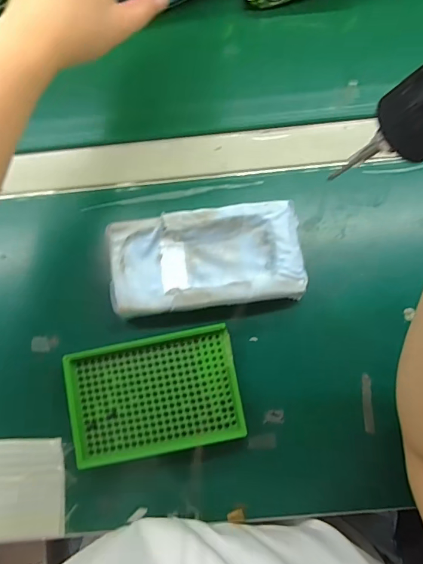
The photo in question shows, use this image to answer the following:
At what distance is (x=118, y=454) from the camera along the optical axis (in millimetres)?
338

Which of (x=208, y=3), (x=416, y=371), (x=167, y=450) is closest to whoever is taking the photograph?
(x=416, y=371)

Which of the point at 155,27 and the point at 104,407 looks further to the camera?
the point at 155,27

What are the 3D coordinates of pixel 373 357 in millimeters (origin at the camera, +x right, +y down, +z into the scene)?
(137, 64, 347)

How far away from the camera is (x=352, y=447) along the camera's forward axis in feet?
1.144

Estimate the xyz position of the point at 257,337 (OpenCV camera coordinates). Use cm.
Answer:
(4.1, 4.9, 36.2)

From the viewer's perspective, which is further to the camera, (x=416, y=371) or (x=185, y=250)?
(x=185, y=250)

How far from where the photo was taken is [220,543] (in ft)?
0.968

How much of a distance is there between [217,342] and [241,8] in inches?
13.16

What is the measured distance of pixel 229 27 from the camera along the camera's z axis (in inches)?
16.41

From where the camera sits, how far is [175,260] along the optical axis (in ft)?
1.171

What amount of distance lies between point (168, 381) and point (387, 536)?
0.327 metres

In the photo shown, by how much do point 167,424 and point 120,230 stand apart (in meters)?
0.166

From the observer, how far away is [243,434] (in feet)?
1.079

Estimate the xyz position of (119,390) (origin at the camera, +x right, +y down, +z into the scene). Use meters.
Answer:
(-0.077, 0.091, 0.347)

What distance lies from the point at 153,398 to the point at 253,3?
1.272 feet

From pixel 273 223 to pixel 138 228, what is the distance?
114 mm

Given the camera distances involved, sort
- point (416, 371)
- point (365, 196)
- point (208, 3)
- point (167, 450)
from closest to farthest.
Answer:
point (416, 371) < point (167, 450) < point (365, 196) < point (208, 3)

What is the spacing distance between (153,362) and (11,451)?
0.455ft

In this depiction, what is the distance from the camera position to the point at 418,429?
271 millimetres

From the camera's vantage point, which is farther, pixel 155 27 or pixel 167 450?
pixel 155 27

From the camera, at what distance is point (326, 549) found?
0.293 meters

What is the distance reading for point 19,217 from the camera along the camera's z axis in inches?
15.14
